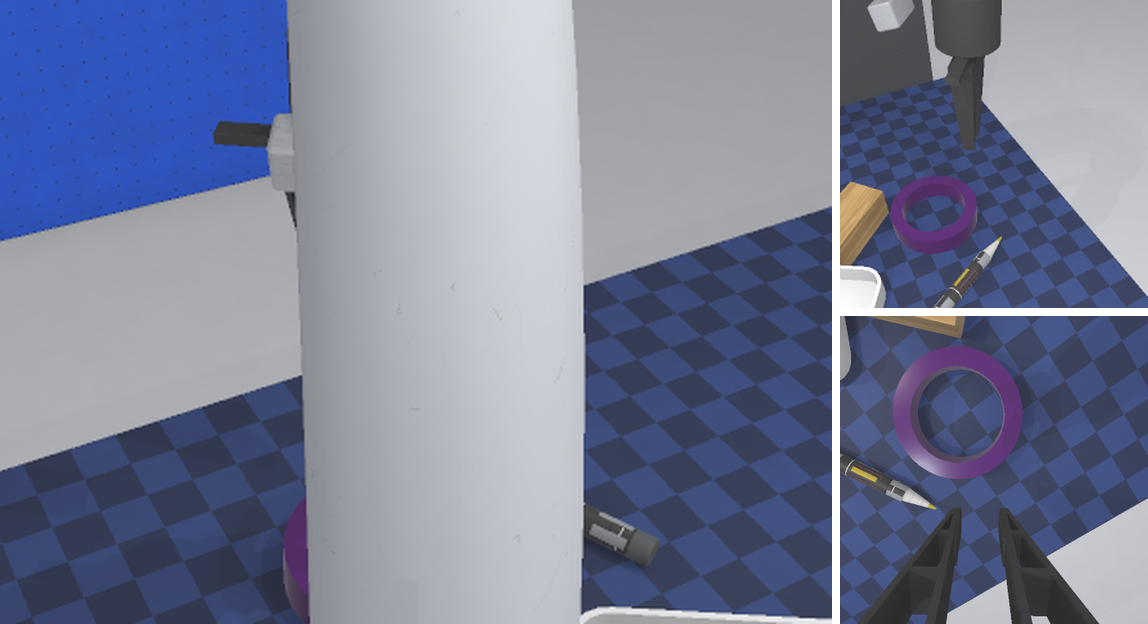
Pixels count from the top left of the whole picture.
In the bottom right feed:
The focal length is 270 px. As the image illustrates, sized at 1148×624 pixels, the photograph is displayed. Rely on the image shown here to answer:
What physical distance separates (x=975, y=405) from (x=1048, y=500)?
111 mm

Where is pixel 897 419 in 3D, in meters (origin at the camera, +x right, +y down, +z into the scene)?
(-0.078, -0.040, 0.218)

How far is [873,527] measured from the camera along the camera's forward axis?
26.7 centimetres

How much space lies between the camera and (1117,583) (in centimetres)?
112.0

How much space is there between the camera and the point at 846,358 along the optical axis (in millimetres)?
220

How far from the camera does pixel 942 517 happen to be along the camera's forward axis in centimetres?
26.5

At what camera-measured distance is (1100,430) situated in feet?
0.806

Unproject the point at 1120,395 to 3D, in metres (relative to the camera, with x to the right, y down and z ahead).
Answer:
(0.107, -0.063, 0.238)

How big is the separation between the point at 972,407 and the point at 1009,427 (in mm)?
42

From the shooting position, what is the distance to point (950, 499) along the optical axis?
26.0 cm

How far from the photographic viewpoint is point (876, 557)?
0.276 metres

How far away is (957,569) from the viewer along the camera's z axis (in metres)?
0.279

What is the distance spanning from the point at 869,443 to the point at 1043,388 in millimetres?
163
